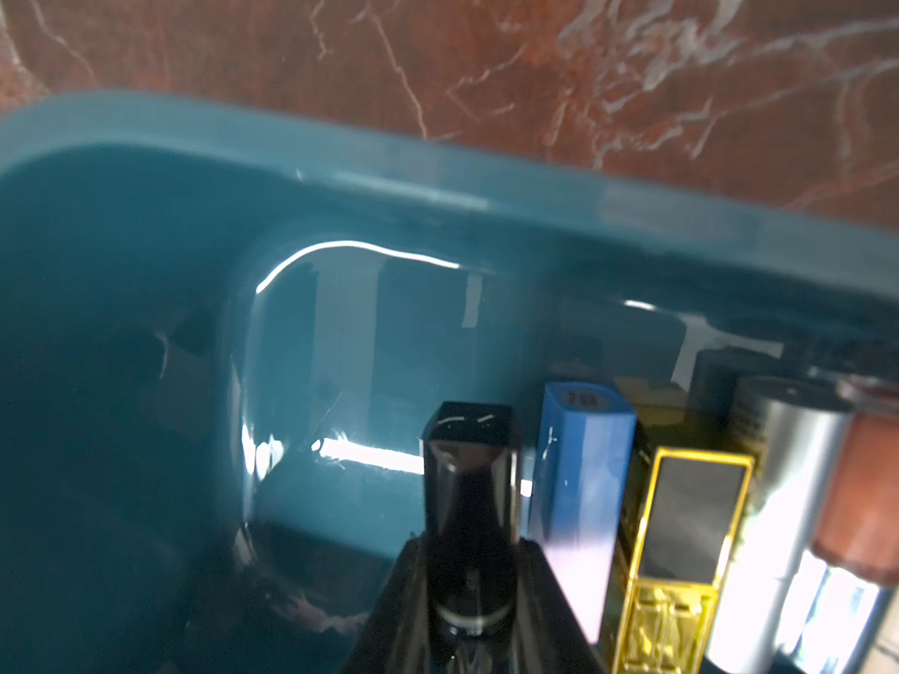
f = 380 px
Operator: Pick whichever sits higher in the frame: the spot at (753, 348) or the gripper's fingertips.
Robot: In the frame, the spot at (753, 348) appears higher than the gripper's fingertips.
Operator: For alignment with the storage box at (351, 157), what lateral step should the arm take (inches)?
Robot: Should be 0.5 in to the left.
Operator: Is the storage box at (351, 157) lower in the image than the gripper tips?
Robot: No.
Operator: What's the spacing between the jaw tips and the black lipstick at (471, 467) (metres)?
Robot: 0.039 m from the fingertips.
